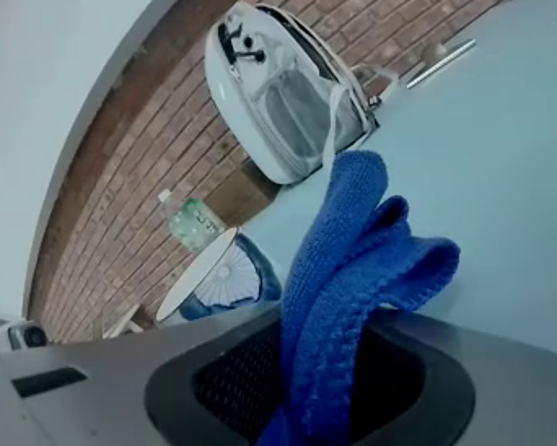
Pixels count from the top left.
Range to the spot at 435,139? I need it in centimeters. Reply in plain English.
Answer: Estimated at 22.5 cm.
please estimate depth for the spot at 455,191
I need it in centimeters. Reply in plain English.
Answer: I'd estimate 15.5 cm.
Identify whichever of the spot at 199,290 and the spot at 191,160 lies farther from the camera. Reply in plain English.
Answer: My answer is the spot at 191,160.
Is the spot at 271,277 at a shallower depth than the spot at 443,160? Reply YES or NO.
Answer: YES
Camera distance of the spot at 535,98? I need it in centimeters. Reply in plain English.
Answer: Roughly 12.8 cm.
Measure the straight-line distance from the spot at 435,139 to the spot at 535,98. I need it in centimeters. Reply in plain English.
Answer: Looks like 11.1 cm.
